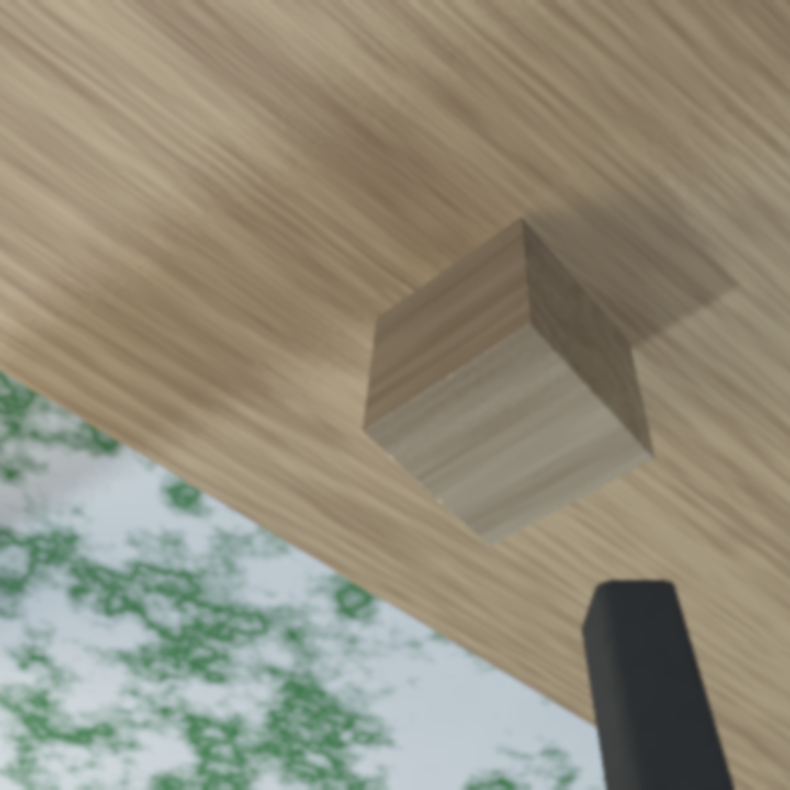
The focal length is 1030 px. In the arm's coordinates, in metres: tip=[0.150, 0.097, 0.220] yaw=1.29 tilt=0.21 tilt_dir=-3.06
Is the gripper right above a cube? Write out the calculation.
Cube: at (505, 387)
Going straight down, the gripper lands at: (374, 97)
Offset right in the picture ~ 0.034 m
Offset up in the picture ~ -0.047 m
Picture right, in the arm's axes = (cos(yaw), sin(yaw)) = (cos(1.29), sin(1.29)) = (0.277, 0.961)
Picture up, in the arm's axes = (-sin(yaw), cos(yaw)) = (-0.961, 0.277)
Move = offset right * picture right + offset up * picture up = 0.034 * (0.277, 0.961) + (-0.047) * (-0.961, 0.277) = (0.055, 0.020) m
New position = tip + move = (0.150, 0.097) + (0.055, 0.020) = (0.205, 0.117) m
Length of the move = sqrt(0.055**2 + 0.020**2) = 0.059 m
Lined up (within 0.02 m)? 0.059 >= 0.02, so no
